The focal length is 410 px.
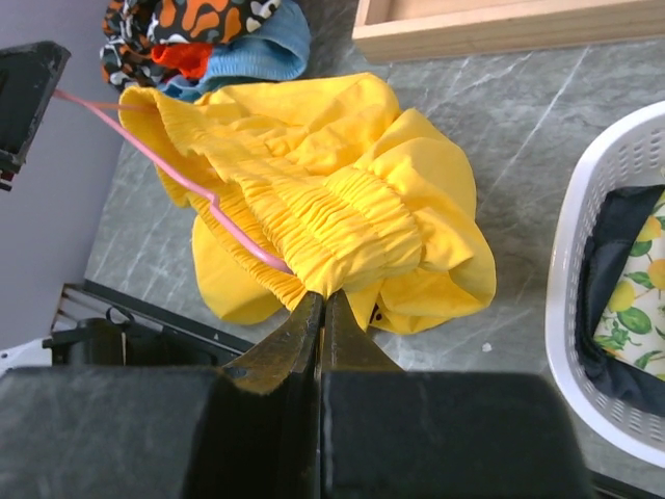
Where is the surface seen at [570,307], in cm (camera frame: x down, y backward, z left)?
(4.4, -30.0, -17.1)

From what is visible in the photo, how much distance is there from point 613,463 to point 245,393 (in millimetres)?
391

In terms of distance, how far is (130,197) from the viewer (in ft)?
2.265

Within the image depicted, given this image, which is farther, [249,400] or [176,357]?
[176,357]

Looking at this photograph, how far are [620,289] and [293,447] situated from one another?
336 millimetres

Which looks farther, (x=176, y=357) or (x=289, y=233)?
(x=176, y=357)

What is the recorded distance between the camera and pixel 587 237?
0.327 m

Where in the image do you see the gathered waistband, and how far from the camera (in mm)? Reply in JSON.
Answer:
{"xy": [343, 199], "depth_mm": 160}

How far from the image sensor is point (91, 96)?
708 millimetres

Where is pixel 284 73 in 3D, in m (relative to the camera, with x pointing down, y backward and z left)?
(-0.213, -0.498, 0.069)

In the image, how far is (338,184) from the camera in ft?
0.540

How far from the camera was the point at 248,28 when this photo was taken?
44.8 cm

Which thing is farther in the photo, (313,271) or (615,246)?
(615,246)

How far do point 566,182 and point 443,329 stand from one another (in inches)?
7.07

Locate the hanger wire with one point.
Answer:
(177, 178)

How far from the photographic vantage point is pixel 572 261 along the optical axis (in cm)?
29.3

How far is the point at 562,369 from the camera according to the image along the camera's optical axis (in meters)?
0.274

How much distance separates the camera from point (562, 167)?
0.379 meters

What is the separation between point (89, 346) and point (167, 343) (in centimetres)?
12.4
